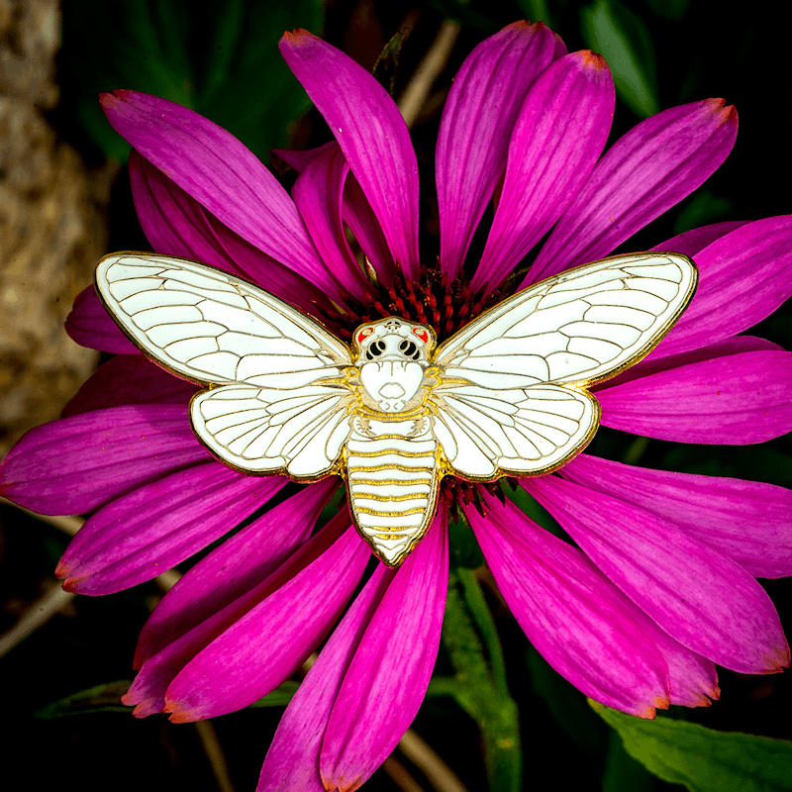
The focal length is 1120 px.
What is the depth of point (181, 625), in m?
0.121
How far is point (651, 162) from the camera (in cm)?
12.2
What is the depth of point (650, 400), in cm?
12.2
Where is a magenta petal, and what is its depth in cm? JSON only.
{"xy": [482, 129], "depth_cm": 12.8}
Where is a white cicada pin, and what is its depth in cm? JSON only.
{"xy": [398, 376], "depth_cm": 10.3}
